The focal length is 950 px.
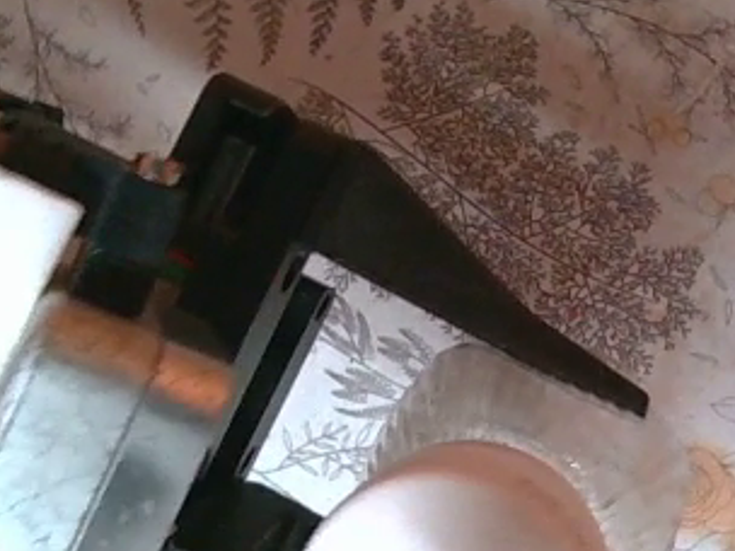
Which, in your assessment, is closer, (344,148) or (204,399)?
(204,399)

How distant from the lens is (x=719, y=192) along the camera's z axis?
0.301 metres

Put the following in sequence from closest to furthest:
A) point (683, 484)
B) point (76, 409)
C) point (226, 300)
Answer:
point (76, 409) < point (226, 300) < point (683, 484)

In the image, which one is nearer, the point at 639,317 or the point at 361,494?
the point at 361,494

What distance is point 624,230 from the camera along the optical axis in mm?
308

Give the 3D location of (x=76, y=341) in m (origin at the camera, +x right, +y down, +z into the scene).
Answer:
(-0.032, 0.007, 0.110)

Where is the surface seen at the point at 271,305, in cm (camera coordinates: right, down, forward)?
(-1.7, 0.6, 17.5)

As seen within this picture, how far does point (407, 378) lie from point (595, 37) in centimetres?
13.2

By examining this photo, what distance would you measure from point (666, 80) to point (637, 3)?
0.092 feet

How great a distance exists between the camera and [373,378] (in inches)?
12.87

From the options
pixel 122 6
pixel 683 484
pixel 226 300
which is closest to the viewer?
pixel 226 300

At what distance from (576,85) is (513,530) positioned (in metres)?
0.226

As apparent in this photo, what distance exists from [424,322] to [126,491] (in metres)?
0.217

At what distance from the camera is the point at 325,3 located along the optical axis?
334mm

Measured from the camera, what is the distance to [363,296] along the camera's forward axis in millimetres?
328

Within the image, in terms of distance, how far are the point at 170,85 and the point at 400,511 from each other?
10.18 inches

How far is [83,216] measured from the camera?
0.384 feet

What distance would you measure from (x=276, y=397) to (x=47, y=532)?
0.110 meters

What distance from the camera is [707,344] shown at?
300mm

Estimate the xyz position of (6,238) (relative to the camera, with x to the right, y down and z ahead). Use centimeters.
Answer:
(-4.1, -0.4, 11.3)

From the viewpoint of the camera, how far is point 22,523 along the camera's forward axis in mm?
110

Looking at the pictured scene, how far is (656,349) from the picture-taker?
0.304 metres

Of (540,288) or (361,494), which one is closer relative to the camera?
(361,494)
